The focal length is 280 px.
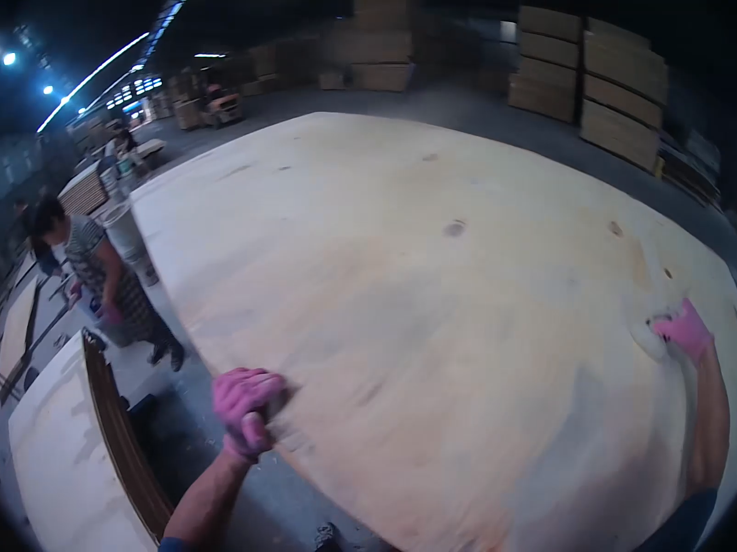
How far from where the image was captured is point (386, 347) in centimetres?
37.4

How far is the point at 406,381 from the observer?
0.330 meters

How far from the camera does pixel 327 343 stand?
1.257ft

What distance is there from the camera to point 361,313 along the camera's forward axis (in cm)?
42.2

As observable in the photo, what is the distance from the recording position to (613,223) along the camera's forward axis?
0.585 meters

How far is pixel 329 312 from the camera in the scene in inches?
16.87

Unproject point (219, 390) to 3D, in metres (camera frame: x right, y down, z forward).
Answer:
(-0.188, 0.147, 0.302)

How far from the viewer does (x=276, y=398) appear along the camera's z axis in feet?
1.038

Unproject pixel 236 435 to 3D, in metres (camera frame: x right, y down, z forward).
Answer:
(-0.158, 0.193, 0.273)

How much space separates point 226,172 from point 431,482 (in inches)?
40.35

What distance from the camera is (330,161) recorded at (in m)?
0.832

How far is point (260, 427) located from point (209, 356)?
16.2 centimetres

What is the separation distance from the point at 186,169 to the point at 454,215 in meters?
1.072

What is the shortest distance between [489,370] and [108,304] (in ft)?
6.187

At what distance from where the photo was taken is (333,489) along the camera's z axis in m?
0.235

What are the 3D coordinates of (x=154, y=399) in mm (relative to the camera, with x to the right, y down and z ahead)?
(-1452, 853, 1372)

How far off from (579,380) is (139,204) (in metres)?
1.367
